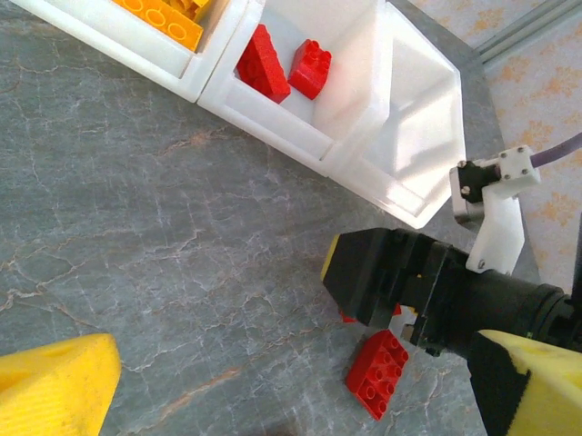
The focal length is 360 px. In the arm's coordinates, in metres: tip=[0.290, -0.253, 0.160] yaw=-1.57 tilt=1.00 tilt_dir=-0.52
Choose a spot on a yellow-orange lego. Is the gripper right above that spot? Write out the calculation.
Yellow-orange lego: pixel (183, 26)
Going straight down, the gripper lands at: (136, 353)
Error right in the image ~ -0.006 m, after correcting for the viewing angle (in raw pixels, the point is right of the landing spot)
Error up in the image ~ 0.223 m
Image right, in the arm's axes = (cos(yaw), sin(yaw)) = (cos(-1.57), sin(-1.57)) = (0.001, -1.000)
Image up, in the arm's axes = (-sin(yaw), cos(yaw)) = (1.000, 0.001)
Move = error right * image right + error up * image up = -0.006 * (0.001, -1.000) + 0.223 * (1.000, 0.001) = (0.223, 0.006) m
New position = tip + move = (0.290, -0.253) + (0.223, 0.006) = (0.513, -0.247) m
Length of the move = sqrt(0.223**2 + 0.006**2) = 0.223 m
Lined up (within 0.02 m)? 0.223 >= 0.02, so no
